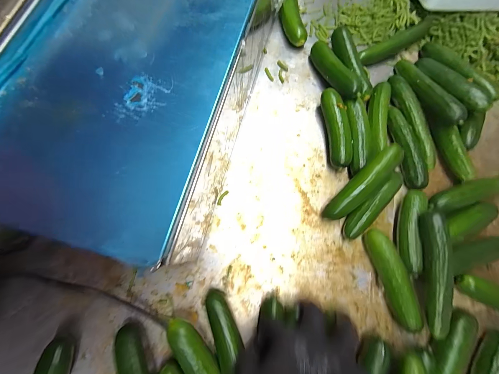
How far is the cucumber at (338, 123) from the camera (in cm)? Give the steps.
Edge pixels: (330, 87), (343, 168)
Physical size ≈ 12.9 cm
Apparent size = √((343 − 330)² + (168 − 87)²) = 82 px
Focal length ≈ 230 px
Distance = focal length × physical size ÷ apparent size = 230 × 12.9 ÷ 82 = 36.2 cm
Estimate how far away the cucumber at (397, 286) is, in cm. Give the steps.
Edge pixels: (373, 227), (414, 332)
Physical size ≈ 15.0 cm
Apparent size = √((414 − 373)² + (332 − 227)²) = 113 px
Distance = focal length × physical size ÷ apparent size = 230 × 15.0 ÷ 113 = 30.5 cm
